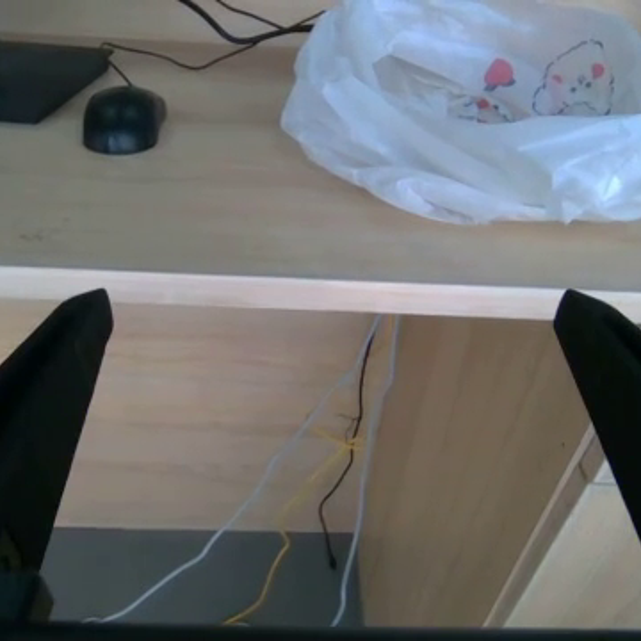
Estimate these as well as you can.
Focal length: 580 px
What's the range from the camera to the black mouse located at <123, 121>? The black mouse located at <123, 121> sits about 392 millimeters away.
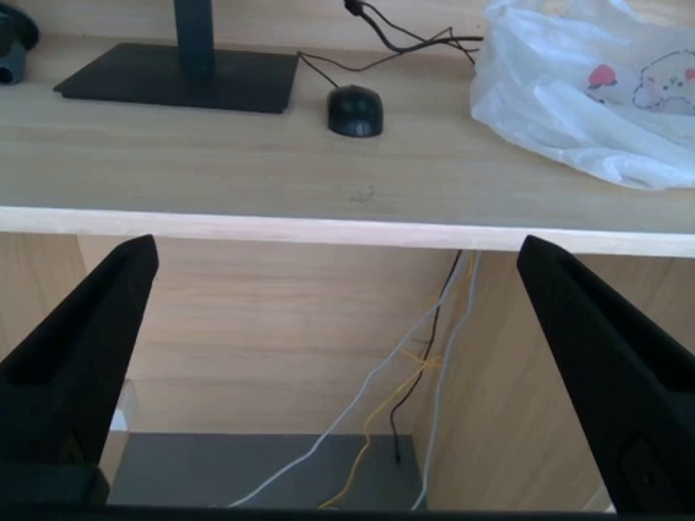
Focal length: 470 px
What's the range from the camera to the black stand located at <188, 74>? The black stand located at <188, 74> sits about 514 millimeters away.
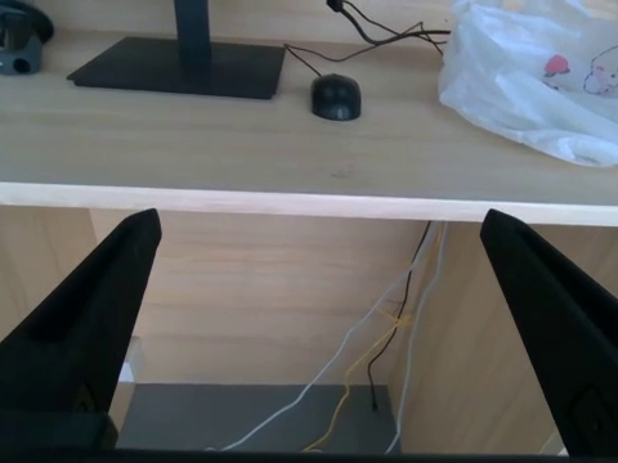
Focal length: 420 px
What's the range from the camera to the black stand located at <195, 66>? The black stand located at <195, 66> sits about 509 millimeters away.
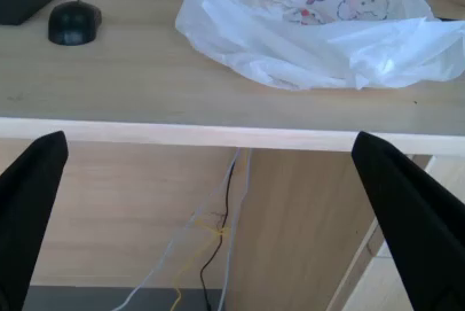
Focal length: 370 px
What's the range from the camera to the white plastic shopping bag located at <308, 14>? The white plastic shopping bag located at <308, 14> sits about 502 millimeters away.
